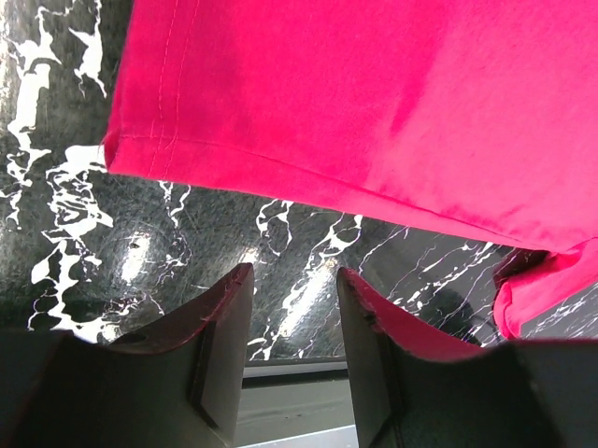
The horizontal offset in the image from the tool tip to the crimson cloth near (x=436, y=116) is 72 millimeters to the right.
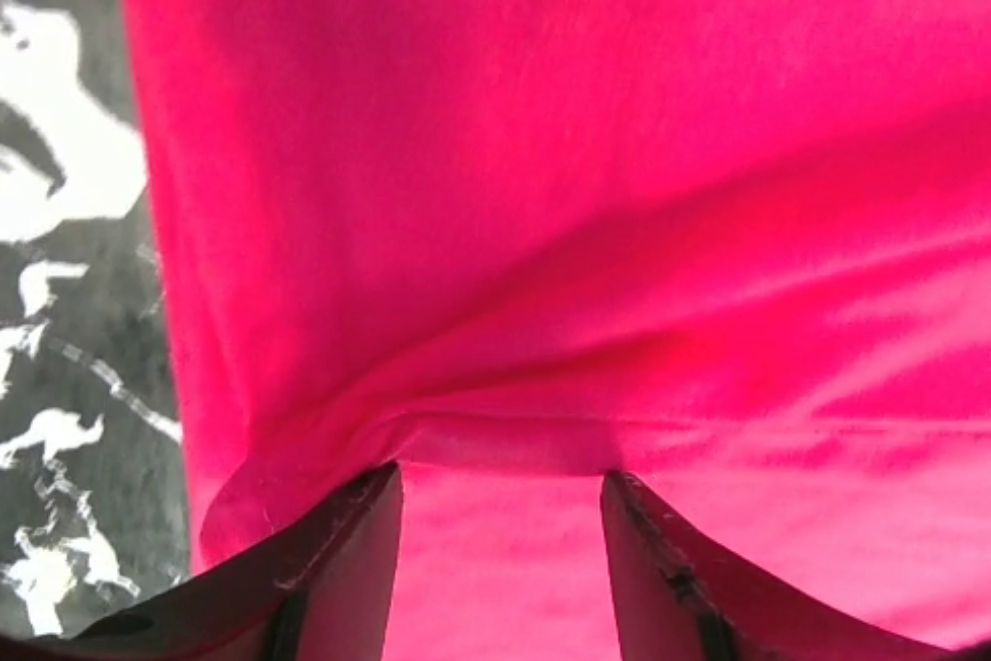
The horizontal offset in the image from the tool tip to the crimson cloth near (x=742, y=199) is 40 millimeters to the right.
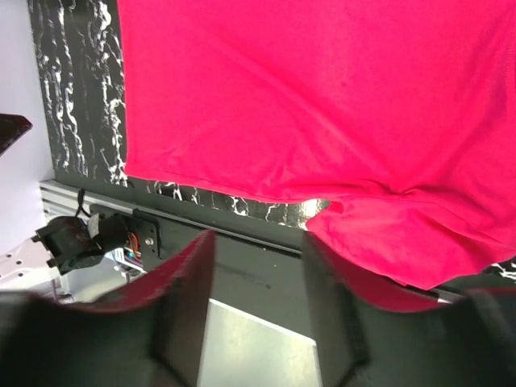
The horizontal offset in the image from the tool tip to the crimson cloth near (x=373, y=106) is 125 millimeters to the right.
